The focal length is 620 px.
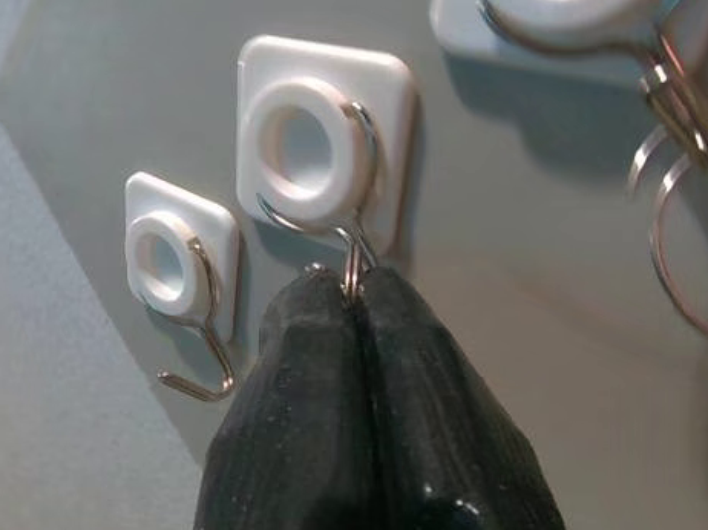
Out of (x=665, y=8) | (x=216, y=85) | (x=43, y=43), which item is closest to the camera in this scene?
(x=665, y=8)

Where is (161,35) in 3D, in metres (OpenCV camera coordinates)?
(-0.047, -0.056, 0.148)

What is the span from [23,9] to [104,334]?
0.366 feet

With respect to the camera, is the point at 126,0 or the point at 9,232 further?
the point at 9,232

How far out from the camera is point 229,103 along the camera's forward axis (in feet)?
0.456

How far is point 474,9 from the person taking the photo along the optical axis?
0.328 feet

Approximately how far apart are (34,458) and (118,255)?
0.575ft

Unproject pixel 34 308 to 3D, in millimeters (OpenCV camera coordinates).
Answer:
(-135, 19, 252)

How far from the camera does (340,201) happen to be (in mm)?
121

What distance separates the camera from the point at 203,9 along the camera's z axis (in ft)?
0.448

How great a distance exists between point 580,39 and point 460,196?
3.3cm

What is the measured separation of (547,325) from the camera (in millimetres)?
112

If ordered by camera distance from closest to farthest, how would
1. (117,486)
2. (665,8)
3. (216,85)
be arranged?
(665,8) < (216,85) < (117,486)

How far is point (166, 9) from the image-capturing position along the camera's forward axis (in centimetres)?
14.4

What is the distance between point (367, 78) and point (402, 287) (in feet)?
0.135

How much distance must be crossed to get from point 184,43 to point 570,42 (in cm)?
9.0

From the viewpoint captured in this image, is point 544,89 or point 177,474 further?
point 177,474

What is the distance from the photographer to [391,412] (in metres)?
0.066

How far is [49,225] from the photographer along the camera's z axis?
0.221 meters

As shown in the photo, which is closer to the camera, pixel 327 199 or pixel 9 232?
pixel 327 199

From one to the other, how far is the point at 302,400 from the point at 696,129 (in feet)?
0.216

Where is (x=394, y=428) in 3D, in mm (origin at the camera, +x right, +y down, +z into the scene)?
(4, 17, 65)

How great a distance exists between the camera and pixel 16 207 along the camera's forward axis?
9.23 inches
